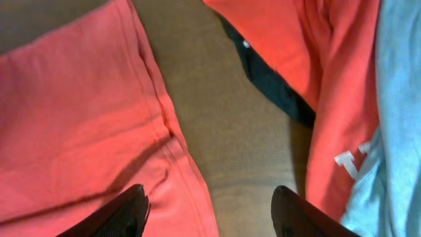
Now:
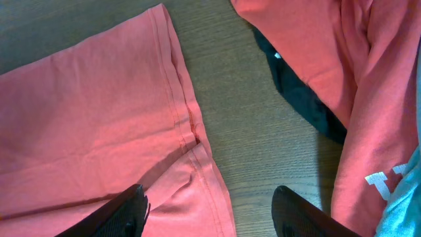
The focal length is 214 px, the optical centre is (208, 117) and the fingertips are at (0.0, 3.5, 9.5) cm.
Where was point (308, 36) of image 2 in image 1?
[274, 23]
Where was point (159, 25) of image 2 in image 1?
[124, 18]
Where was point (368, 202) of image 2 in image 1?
[337, 182]
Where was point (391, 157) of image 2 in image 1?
[356, 137]
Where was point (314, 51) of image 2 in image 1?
[281, 37]
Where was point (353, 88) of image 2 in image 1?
[319, 72]
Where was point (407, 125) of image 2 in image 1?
[368, 105]
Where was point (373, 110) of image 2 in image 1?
[339, 93]
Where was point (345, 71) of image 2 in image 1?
[311, 55]
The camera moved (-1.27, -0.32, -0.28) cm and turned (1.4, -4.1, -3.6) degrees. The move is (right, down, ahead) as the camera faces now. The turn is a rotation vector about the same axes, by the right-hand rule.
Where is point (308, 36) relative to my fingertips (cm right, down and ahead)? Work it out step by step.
In image 1: (274, 23)
Lens distortion: small
Corrected for the turn = (274, 23) rotated by (-1.4, 4.1, 3.6) degrees = (296, 32)
Parallax in x = 296 - 308 = -12 px
Pixels from centre = 296 - 208 = 88 px
Depth = (focal length × move right - pixels from centre × move ahead) / parallax = (214 × (-1.27) - 88 × (-0.28)) / (-12) = (-271.78 - (-24.64)) / (-12) = -247.14 / (-12) = 20.6 cm
Right of the camera = (x - centre x) × depth / focal length = (308 - 208) × 20.6 / 214 = 9.6 cm
Down from the camera = (y - centre y) × depth / focal length = (36 - 117) × 20.6 / 214 = -7.8 cm
Offset = (right, down, depth) - fingertips = (9.6, -7.8, 20.6) - (0.0, 3.5, 9.5) = (9.6, -11.3, 11.1) cm
Between the fingers? no
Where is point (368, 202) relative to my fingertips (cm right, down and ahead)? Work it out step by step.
In image 1: (337, 182)
Lens distortion: small
Corrected for the turn = (337, 182) rotated by (-1.4, 4.1, 3.6) degrees = (355, 200)
Parallax in x = 355 - 368 = -13 px
Pixels from centre = 355 - 208 = 147 px
Depth = (focal length × move right - pixels from centre × move ahead) / parallax = (214 × (-1.27) - 147 × (-0.28)) / (-13) = (-271.78 - (-41.16)) / (-13) = -230.62 / (-13) = 17.7 cm
Right of the camera = (x - centre x) × depth / focal length = (368 - 208) × 17.7 / 214 = 13.2 cm
Down from the camera = (y - centre y) × depth / focal length = (202 - 117) × 17.7 / 214 = 7.0 cm
Offset = (right, down, depth) - fingertips = (13.2, 7.0, 17.7) - (0.0, 3.5, 9.5) = (13.2, 3.5, 8.2) cm
Between the fingers? no
